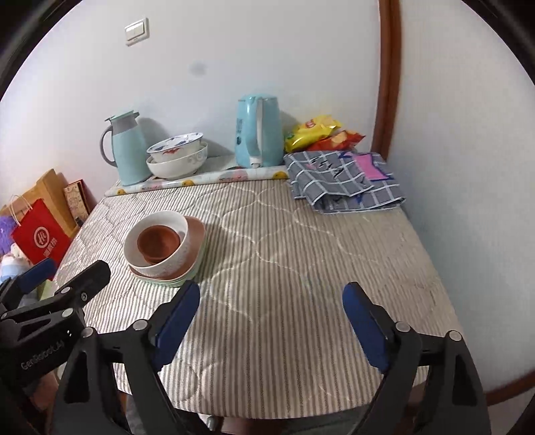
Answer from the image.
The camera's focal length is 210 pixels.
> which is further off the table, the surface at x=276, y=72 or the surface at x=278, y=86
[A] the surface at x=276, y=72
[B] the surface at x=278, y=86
A
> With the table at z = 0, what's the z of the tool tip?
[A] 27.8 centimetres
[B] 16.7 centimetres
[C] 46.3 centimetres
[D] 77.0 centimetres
B
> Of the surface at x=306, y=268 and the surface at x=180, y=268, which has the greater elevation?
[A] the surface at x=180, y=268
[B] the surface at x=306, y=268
A
